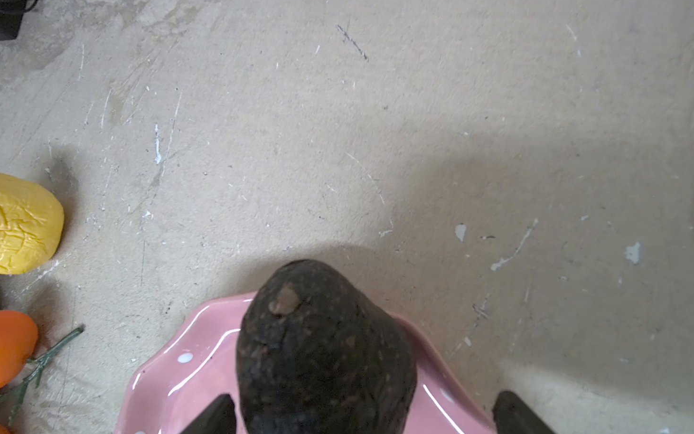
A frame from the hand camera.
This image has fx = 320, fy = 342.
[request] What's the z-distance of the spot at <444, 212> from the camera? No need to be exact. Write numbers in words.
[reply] six inches
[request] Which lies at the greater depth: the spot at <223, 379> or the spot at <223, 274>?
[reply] the spot at <223, 274>
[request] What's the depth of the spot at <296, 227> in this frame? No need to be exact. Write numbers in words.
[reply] seven inches
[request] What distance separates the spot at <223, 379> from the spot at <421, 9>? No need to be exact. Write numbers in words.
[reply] eight inches
